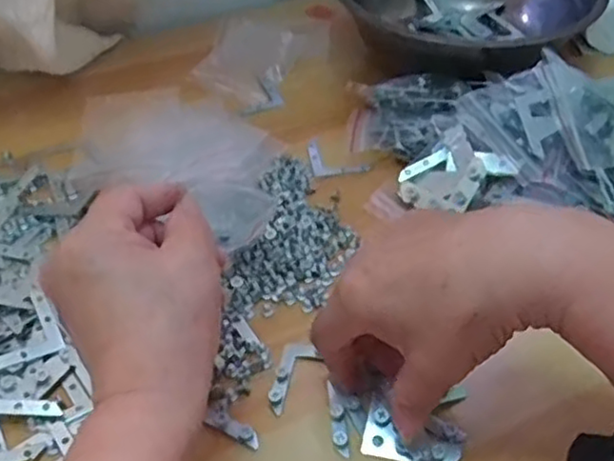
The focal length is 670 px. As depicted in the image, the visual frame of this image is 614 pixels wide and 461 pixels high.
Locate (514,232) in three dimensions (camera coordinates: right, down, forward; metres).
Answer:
(0.081, 0.001, 0.261)

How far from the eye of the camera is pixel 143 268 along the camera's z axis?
0.27 meters

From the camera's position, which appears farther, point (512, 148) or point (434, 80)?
point (434, 80)

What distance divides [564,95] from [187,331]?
0.940 feet

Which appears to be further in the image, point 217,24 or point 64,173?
point 217,24

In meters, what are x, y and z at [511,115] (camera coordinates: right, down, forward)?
(0.134, -0.075, 0.438)

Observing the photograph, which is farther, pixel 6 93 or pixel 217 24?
pixel 217 24

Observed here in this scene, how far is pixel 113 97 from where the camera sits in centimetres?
53.0

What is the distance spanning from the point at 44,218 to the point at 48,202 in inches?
0.60

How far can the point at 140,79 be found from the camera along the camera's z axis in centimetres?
54.6

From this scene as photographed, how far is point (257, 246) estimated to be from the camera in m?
0.41

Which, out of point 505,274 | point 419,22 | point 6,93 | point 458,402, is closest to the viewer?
point 505,274

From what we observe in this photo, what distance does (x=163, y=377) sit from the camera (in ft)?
0.83

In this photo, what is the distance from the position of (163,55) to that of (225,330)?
30.2cm

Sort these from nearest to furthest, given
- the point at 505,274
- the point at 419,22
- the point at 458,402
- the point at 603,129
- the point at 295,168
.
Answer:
the point at 505,274, the point at 458,402, the point at 603,129, the point at 295,168, the point at 419,22

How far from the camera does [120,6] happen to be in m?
0.59

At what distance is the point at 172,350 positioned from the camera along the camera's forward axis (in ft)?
0.84

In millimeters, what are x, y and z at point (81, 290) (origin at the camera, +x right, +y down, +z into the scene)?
(-89, 24, 267)

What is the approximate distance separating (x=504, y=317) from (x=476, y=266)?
0.02 m

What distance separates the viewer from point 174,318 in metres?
0.26

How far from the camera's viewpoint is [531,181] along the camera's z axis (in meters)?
0.42

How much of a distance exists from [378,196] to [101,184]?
0.19 m

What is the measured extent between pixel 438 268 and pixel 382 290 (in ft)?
0.09
